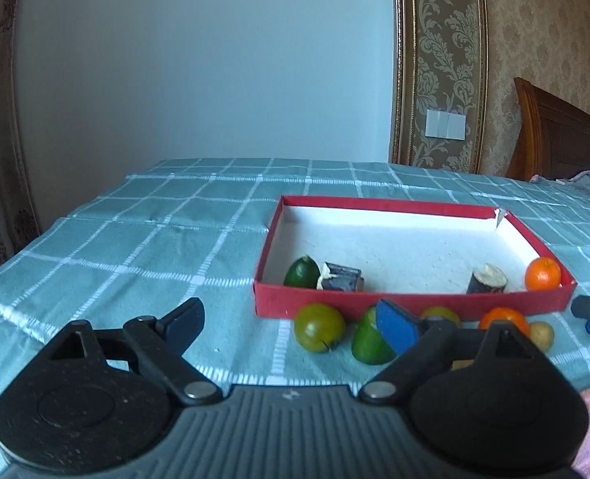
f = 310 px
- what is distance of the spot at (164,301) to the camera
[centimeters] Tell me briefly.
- Estimated at 24.2 centimeters.
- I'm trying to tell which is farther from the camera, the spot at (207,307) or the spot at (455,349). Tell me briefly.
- I think the spot at (207,307).
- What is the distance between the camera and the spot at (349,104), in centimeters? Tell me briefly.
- I'd estimate 83.4 centimeters.
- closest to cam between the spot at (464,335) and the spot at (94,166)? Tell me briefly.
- The spot at (464,335), it seems.
